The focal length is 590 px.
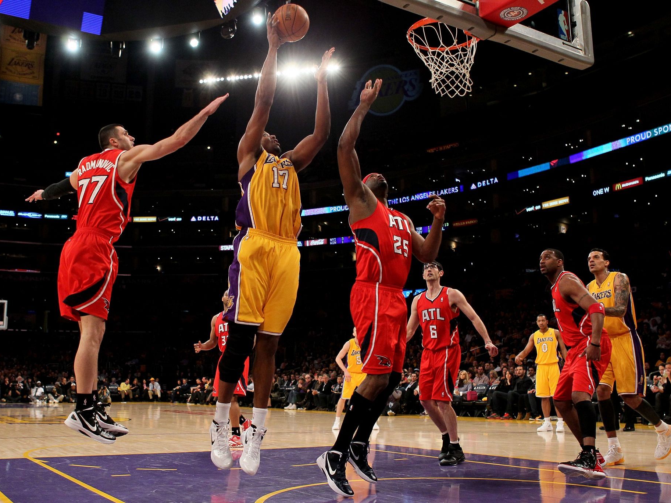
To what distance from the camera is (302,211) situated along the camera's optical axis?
3686cm

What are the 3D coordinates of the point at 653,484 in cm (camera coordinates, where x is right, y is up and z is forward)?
(275, -201, 510)

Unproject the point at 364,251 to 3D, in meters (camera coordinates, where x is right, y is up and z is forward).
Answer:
(0.25, 0.00, 5.01)

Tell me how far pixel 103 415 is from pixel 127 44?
31.9 meters

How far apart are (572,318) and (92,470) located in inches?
203

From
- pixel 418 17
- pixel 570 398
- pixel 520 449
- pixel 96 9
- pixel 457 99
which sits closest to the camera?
pixel 570 398

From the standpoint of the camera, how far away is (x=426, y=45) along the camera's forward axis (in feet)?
32.6

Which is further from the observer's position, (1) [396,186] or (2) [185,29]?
(1) [396,186]

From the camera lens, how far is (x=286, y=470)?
19.2ft

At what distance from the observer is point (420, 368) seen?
291 inches

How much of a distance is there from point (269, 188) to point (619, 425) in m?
10.9

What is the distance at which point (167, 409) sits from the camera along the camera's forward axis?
19.8 m

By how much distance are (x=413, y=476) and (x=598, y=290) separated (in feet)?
11.6

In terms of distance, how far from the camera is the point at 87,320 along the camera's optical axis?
430 centimetres

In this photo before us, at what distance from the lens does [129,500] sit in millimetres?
4184

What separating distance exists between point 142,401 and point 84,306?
24622 mm

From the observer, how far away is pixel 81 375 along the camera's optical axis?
4193mm

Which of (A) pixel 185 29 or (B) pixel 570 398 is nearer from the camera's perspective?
(B) pixel 570 398

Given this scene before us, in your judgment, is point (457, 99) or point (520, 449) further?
point (457, 99)

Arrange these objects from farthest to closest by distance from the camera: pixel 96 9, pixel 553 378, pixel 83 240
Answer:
pixel 96 9
pixel 553 378
pixel 83 240

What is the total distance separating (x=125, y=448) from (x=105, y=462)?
4.67 ft

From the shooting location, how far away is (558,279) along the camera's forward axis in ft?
21.1

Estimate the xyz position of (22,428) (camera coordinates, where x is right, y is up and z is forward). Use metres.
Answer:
(-5.77, -3.27, 10.78)
